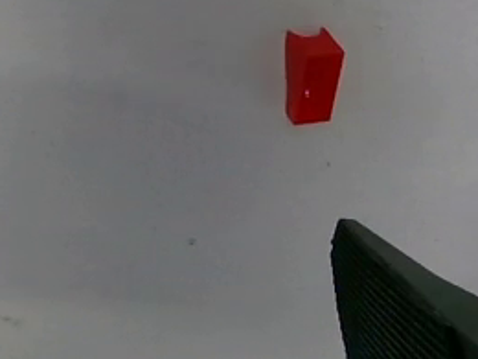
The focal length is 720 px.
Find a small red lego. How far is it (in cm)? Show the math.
Location: (315, 59)
Endpoints: (315, 35), (315, 122)
Apparent span = 122 − 35 = 87 px
Physical span ≈ 3.3 cm
Depth = focal length × physical span / apparent span = 720 × 3.3 / 87 = 27.3 cm
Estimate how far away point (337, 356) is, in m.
0.324
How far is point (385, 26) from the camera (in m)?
0.281
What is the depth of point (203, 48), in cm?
26.5
